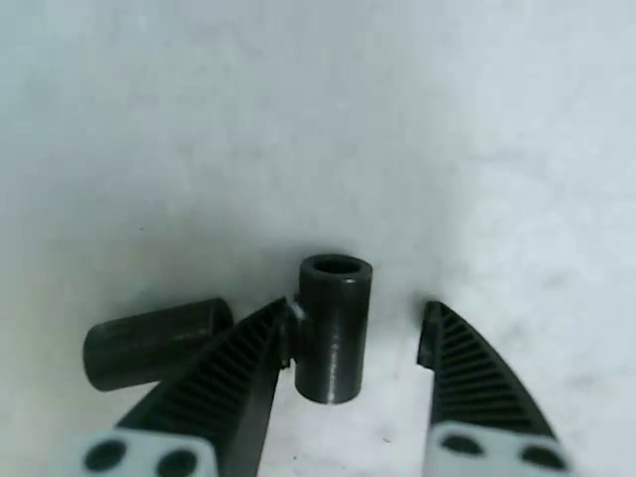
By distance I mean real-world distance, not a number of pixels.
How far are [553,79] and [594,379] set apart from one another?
9.2 centimetres

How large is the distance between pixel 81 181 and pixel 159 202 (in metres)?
0.022

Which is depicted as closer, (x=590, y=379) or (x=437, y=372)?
(x=437, y=372)

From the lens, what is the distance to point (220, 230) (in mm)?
129

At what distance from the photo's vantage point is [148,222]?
0.423 ft

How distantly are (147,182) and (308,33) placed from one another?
0.059 metres

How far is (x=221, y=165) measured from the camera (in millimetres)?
123

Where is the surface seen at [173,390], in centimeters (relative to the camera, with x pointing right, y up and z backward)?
(-3.2, -3.1, -9.2)

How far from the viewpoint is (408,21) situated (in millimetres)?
109

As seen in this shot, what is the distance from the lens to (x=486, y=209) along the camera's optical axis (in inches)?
4.85

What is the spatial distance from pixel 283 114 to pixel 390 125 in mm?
28

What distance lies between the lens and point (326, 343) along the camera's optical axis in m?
0.121

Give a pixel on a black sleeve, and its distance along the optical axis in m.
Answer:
[333, 328], 0.119 m

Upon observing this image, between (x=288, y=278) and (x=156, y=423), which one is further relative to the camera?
(x=288, y=278)

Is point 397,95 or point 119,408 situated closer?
point 397,95

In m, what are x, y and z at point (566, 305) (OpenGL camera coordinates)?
(0.070, -0.019, -0.132)

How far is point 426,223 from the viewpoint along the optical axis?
0.411 ft

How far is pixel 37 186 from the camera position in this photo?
0.127 metres
